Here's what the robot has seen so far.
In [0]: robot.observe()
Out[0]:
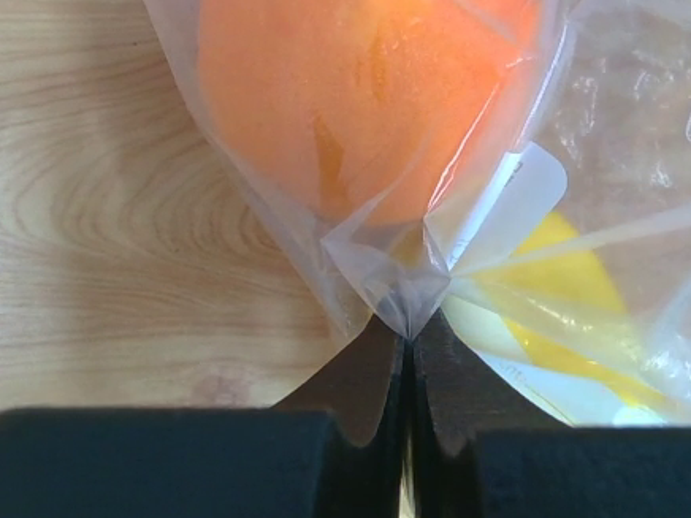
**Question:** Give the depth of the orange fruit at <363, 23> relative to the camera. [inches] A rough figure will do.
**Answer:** around 5 in

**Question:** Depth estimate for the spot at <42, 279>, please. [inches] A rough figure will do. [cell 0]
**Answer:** around 6 in

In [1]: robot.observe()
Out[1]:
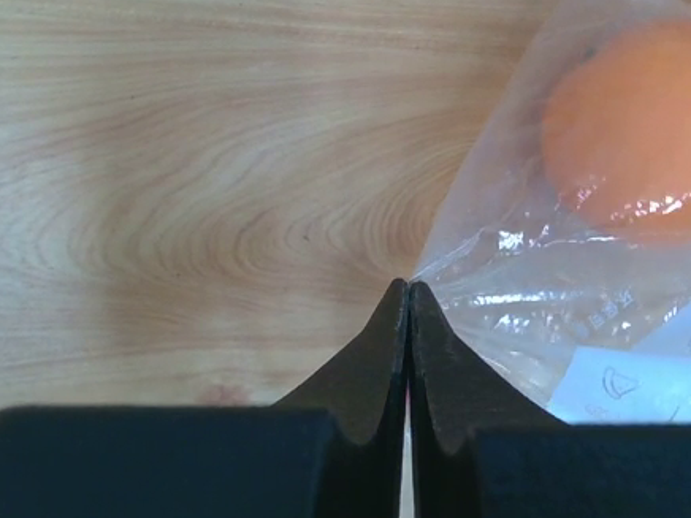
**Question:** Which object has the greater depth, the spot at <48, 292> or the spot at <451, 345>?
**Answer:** the spot at <48, 292>

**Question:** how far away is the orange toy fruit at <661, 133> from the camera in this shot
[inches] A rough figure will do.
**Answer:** around 7 in

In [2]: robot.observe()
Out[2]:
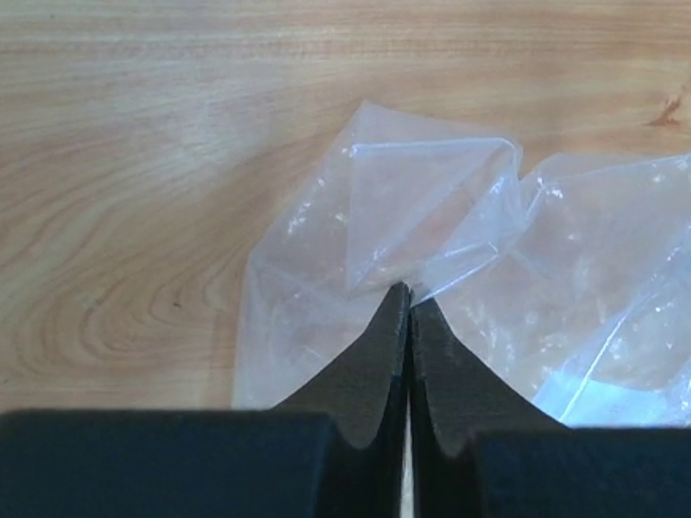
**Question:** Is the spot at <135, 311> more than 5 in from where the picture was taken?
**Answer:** yes

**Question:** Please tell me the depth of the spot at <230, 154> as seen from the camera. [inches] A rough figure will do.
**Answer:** around 6 in

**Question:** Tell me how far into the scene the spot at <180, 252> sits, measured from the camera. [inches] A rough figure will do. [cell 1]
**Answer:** around 7 in

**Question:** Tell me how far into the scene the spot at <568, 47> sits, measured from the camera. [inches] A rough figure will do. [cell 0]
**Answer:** around 8 in

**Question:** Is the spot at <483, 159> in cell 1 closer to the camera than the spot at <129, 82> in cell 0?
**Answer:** no

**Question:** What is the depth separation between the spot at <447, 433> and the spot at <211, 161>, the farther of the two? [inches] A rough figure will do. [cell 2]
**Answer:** around 4 in

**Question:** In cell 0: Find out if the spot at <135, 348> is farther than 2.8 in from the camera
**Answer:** yes

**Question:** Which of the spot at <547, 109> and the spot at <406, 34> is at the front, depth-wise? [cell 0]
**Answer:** the spot at <406, 34>

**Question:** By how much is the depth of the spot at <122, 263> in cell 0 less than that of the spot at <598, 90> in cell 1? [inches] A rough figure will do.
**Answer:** 1 in

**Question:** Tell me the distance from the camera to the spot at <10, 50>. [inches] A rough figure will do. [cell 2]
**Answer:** around 5 in

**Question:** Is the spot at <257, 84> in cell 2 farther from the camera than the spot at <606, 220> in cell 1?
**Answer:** no

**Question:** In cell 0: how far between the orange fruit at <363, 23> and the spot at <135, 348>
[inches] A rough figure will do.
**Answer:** around 4 in

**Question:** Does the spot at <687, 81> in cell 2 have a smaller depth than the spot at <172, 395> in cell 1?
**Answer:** no

